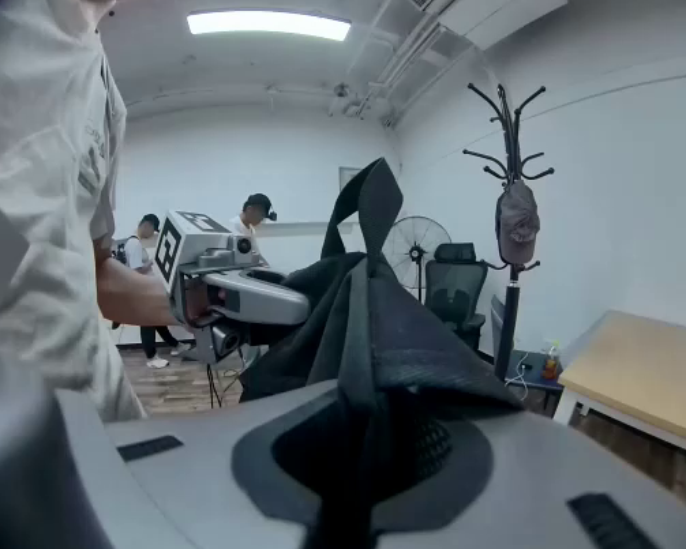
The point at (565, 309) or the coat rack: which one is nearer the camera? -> The coat rack is closest.
